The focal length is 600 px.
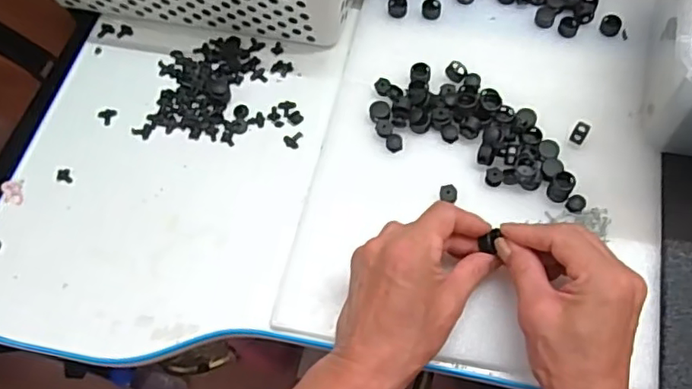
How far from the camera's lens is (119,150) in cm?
51.2

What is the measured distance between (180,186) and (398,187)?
0.173m

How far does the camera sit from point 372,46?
1.729 ft

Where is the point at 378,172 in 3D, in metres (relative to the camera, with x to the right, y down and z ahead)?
(0.027, -0.017, 0.473)

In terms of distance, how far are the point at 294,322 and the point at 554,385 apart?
18.2 cm

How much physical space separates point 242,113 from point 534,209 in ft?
0.824

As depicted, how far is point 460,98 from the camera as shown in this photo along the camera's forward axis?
478 mm

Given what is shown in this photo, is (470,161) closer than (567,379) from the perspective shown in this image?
No

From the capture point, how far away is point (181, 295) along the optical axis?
1.486ft

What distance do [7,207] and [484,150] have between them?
37.5 cm

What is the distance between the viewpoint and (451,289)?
1.250 feet

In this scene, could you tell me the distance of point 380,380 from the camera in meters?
0.358

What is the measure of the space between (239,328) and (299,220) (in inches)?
3.52

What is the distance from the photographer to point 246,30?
541 mm

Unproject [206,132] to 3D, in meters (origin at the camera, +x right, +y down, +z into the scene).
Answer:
(-0.113, -0.051, 0.510)

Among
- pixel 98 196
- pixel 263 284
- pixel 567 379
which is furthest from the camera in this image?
pixel 98 196

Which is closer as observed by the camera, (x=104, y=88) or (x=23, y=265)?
(x=23, y=265)

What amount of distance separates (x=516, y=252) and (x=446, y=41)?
217 millimetres

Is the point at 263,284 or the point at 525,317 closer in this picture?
the point at 525,317

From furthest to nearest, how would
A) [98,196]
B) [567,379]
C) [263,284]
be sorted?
[98,196] → [263,284] → [567,379]

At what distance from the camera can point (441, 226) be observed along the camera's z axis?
374 millimetres

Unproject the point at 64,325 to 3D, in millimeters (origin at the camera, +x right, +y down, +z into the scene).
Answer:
(-196, 93, 445)

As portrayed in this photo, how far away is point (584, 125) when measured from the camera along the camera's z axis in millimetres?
460
